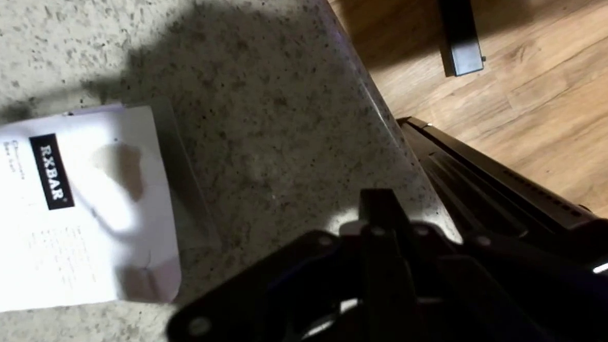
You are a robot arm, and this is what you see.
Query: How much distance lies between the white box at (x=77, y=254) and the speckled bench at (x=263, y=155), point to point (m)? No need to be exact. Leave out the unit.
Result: 0.14
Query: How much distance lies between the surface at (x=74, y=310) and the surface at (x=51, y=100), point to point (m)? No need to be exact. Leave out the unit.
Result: 0.18
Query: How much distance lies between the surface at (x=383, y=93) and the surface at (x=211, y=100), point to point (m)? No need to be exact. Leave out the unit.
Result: 0.91
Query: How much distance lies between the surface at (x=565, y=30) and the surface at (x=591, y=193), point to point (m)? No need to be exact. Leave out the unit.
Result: 0.47
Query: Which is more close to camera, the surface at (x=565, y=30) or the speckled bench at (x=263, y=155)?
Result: speckled bench at (x=263, y=155)
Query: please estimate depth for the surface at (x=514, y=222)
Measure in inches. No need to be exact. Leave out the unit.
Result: 12
